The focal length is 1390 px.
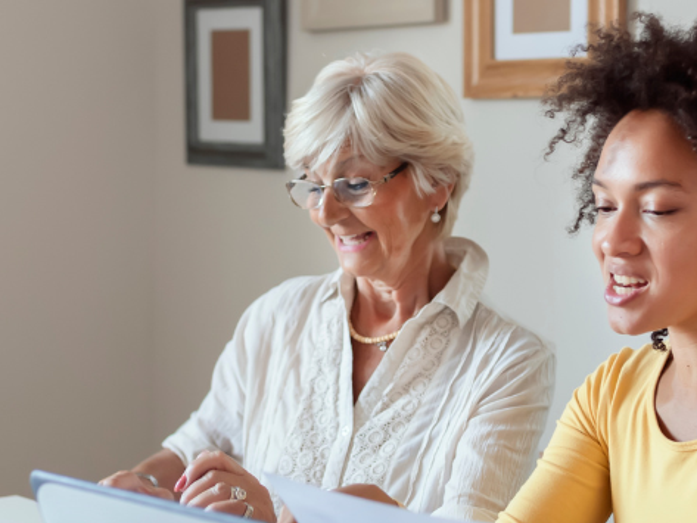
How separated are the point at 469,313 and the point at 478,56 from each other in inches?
42.8

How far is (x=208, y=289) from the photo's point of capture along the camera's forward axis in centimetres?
351

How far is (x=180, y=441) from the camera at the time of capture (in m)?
2.13

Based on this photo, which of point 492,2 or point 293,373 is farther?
point 492,2

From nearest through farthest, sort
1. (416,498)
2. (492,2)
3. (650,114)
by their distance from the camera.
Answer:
(650,114) < (416,498) < (492,2)

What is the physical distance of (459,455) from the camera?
178cm

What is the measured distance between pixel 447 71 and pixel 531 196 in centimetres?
34

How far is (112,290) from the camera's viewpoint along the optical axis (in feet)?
11.5

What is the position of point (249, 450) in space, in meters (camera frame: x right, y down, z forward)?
(-0.15, 0.28, 2.08)

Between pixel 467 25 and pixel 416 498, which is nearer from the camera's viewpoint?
pixel 416 498

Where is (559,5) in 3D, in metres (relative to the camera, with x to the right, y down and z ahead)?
(0.41, -0.50, 2.74)

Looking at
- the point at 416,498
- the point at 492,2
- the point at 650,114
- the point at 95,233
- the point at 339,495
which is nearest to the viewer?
the point at 339,495

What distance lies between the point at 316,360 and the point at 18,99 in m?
1.53

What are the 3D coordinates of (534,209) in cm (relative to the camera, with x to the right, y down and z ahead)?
(38, -11, 285)

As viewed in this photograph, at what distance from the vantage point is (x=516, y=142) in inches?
113

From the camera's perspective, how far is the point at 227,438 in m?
2.14

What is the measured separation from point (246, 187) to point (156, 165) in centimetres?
33

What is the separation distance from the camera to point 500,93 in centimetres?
285

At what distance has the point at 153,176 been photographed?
3.61 metres

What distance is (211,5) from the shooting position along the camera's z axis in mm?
3432

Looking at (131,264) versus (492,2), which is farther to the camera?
(131,264)

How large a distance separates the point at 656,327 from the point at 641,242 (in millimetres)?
85

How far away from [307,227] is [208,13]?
2.02 feet
